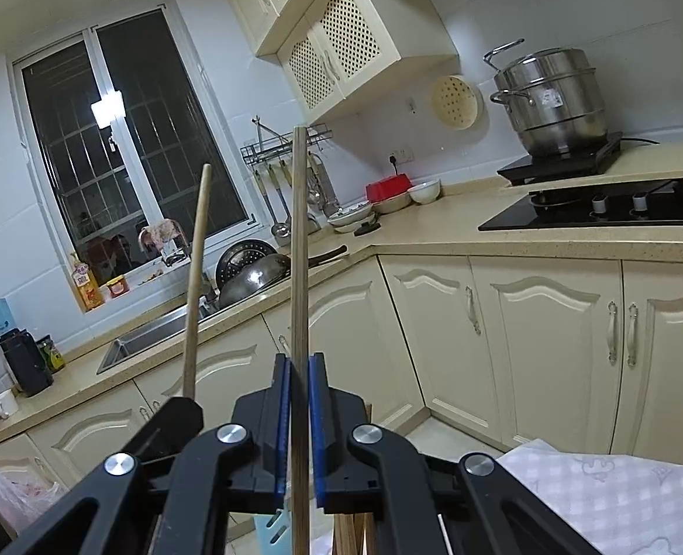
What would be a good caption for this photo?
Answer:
Gripper holding a wooden stick in a kitchen
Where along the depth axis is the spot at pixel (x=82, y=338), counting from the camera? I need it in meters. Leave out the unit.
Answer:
1.25
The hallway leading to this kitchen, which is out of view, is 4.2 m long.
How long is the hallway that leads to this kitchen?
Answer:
The hallway is 4.2 m long.
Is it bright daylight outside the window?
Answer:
No, it's dark
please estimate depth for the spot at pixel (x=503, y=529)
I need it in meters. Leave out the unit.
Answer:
0.05
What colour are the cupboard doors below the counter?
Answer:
Cream
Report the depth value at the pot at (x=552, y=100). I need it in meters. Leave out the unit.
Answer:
0.66
